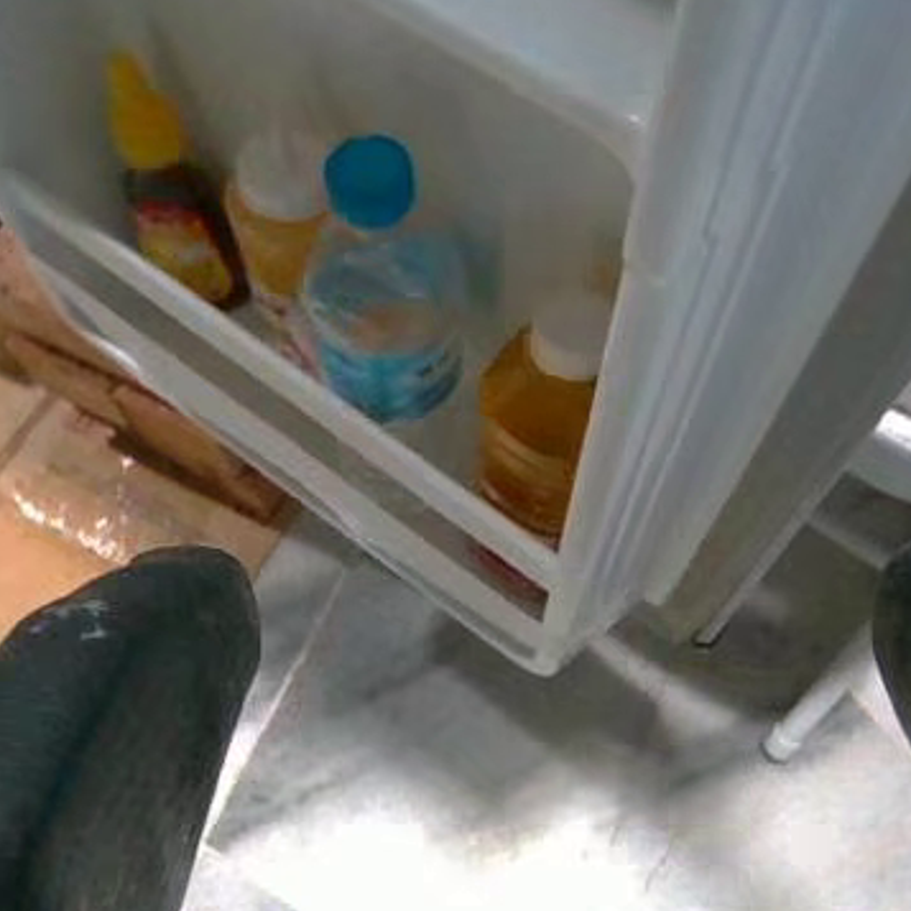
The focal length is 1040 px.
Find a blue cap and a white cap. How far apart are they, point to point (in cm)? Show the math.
Blue cap: at (366, 169), depth ~ 37.2 cm
White cap: at (570, 322), depth ~ 37.6 cm
Offset across the image ~ 9.1 cm
Depth offset = 37.6 - 37.2 = 0.4 cm
Straight-line distance = sqrt(offset across the image**2 + depth offset**2) = sqrt(9.1**2 + 0.4**2) = 9.1 cm
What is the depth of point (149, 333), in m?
0.525
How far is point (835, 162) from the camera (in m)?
0.237
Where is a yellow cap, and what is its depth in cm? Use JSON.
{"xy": [144, 123], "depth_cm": 48.9}
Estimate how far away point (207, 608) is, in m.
0.089
